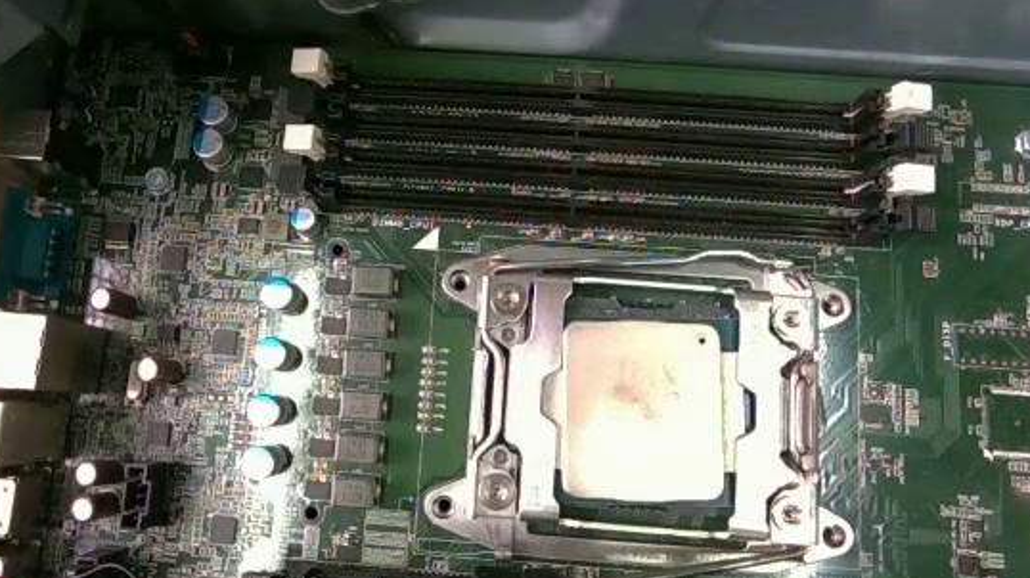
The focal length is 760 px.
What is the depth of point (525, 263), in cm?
19.0
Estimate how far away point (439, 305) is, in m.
0.19
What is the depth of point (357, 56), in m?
0.20
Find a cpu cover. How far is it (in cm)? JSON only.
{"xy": [797, 408], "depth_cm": 18.1}
